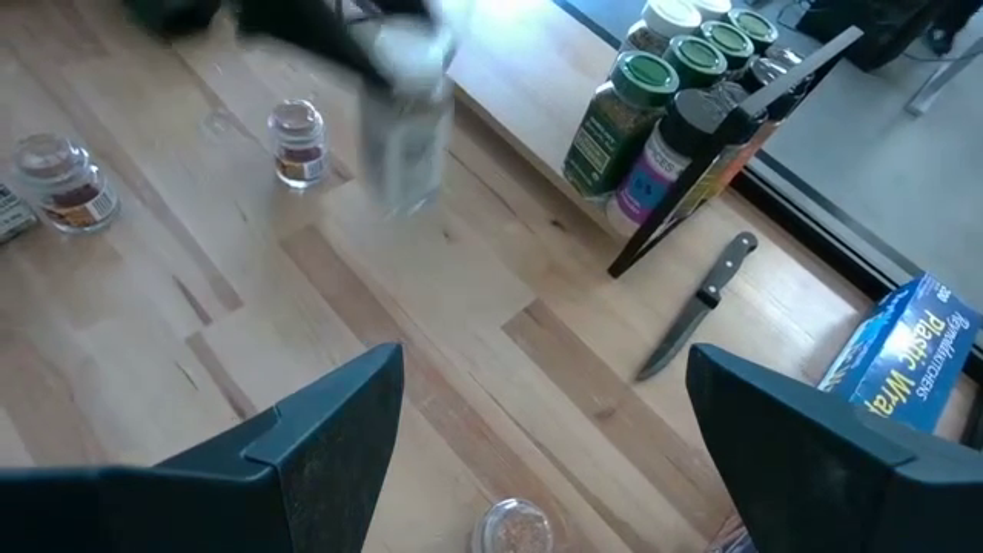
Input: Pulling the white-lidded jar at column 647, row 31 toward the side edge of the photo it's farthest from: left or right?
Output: left
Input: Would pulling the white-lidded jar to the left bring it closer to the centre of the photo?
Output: yes
